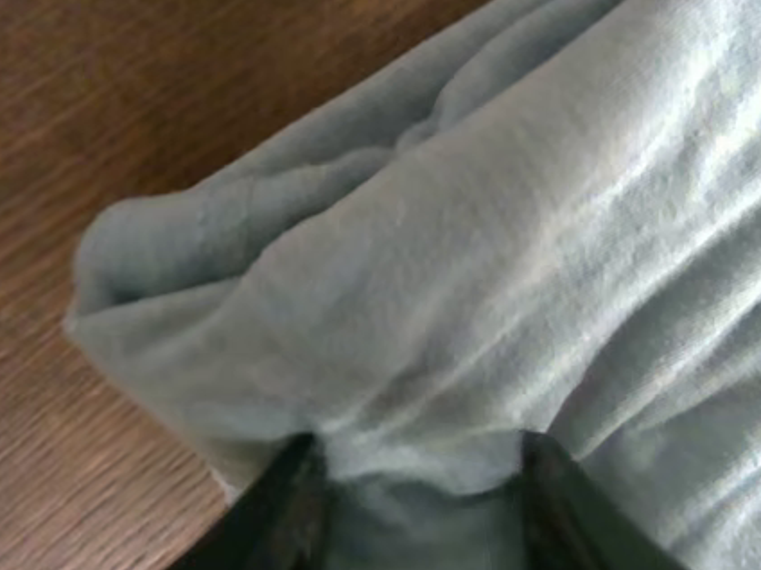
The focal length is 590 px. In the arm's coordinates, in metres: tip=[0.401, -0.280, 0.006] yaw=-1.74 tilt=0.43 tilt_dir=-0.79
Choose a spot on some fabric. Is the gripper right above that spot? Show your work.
Fabric: at (623, 233)
Where the gripper would land: (422, 465)
Offset right in the picture ≈ 0.032 m
Offset up in the picture ≈ 0.038 m
Picture right, in the arm's axes = (cos(yaw), sin(yaw)) = (cos(-1.74), sin(-1.74)) = (-0.168, -0.986)
Picture up, in the arm's axes = (-sin(yaw), cos(yaw)) = (0.986, -0.168)
Move = offset right × picture right + offset up × picture up = 0.032 × (-0.168, -0.986) + 0.038 × (0.986, -0.168) = (0.032, -0.038) m
New position = tip + move = (0.401, -0.280) + (0.032, -0.038) = (0.433, -0.318) m
Length of the move = √(0.032² + (-0.038)²) = 0.050 m
Lined up (within 0.02 m)? 0.050 ≥ 0.02, so no
